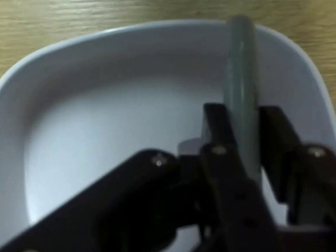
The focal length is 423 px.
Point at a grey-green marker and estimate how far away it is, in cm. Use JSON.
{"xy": [242, 70], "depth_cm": 16.8}
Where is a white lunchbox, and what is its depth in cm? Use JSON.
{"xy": [108, 133], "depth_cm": 26.0}
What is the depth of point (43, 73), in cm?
22.6
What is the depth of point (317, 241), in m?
0.09
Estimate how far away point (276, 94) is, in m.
0.23
